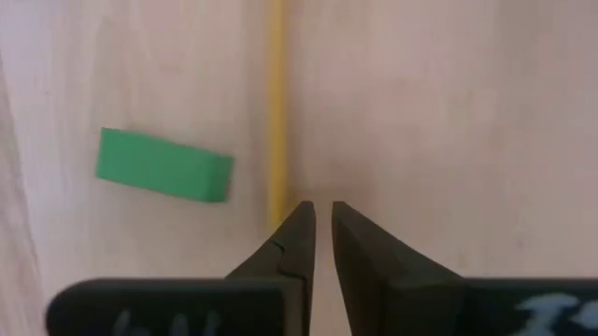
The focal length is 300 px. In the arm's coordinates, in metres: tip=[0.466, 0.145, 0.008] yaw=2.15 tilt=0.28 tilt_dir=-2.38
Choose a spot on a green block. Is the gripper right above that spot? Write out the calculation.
Green block: pixel (164, 167)
Going straight down, the gripper lands at: (326, 209)
Offset right in the image: about -0.061 m
Offset up in the image: about 0.017 m
Image right, in the arm's axes = (cos(yaw), sin(yaw)) = (cos(2.15), sin(2.15)) = (-0.547, 0.837)
Image up, in the arm's axes = (-sin(yaw), cos(yaw)) = (-0.837, -0.547)
Move = offset right * image right + offset up * image up = -0.061 * (-0.547, 0.837) + 0.017 * (-0.837, -0.547) = (0.019, -0.060) m
New position = tip + move = (0.466, 0.145) + (0.019, -0.060) = (0.485, 0.085) m
Distance to move = sqrt(0.019^2 + (-0.060)^2) = 0.063 m
Lined up (within 0.02 m)? 0.063 >= 0.02, so no
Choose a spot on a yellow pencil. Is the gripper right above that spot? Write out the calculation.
Yellow pencil: pixel (277, 111)
Going straight down, the gripper lands at: (326, 209)
Offset right in the image: about -0.019 m
Offset up in the image: about 0.038 m
Image right, in the arm's axes = (cos(yaw), sin(yaw)) = (cos(2.15), sin(2.15)) = (-0.547, 0.837)
Image up, in the arm's axes = (-sin(yaw), cos(yaw)) = (-0.837, -0.547)
Move = offset right * image right + offset up * image up = -0.019 * (-0.547, 0.837) + 0.038 * (-0.837, -0.547) = (-0.021, -0.037) m
New position = tip + move = (0.466, 0.145) + (-0.021, -0.037) = (0.445, 0.108) m
Distance to move = sqrt((-0.021)^2 + (-0.037)^2) = 0.043 m
Lined up (within 0.02 m)? 0.043 >= 0.02, so no
